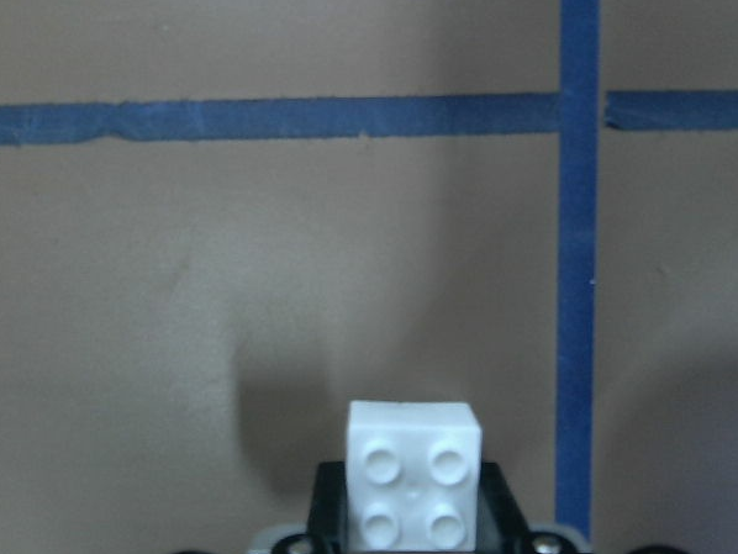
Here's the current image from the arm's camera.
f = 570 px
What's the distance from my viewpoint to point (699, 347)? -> Around 16.5cm
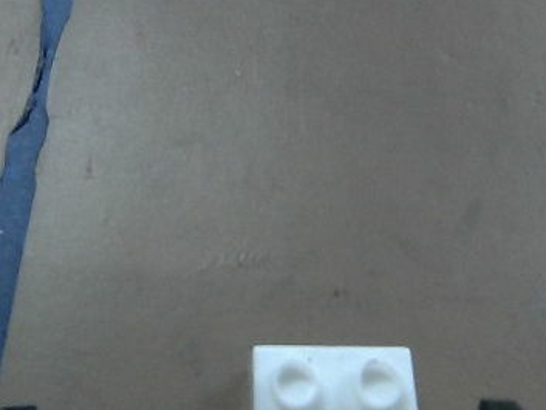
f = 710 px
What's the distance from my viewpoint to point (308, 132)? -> Around 19.2cm
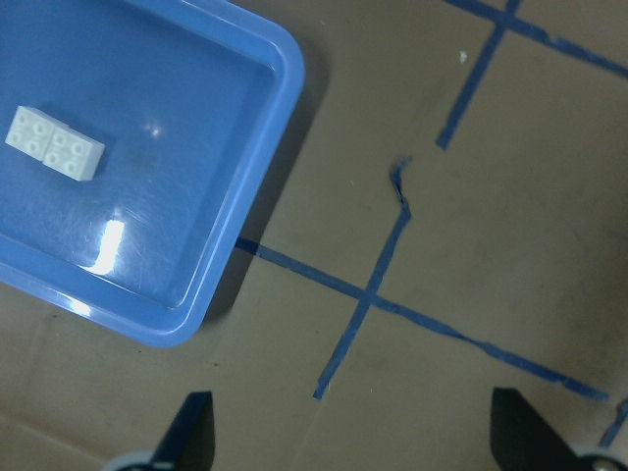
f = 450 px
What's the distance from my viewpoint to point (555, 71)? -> Around 34.3cm
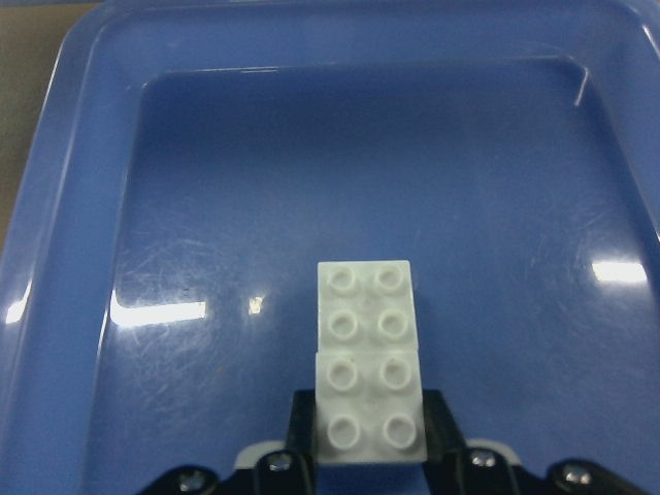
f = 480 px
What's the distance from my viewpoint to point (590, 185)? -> Around 20.5cm
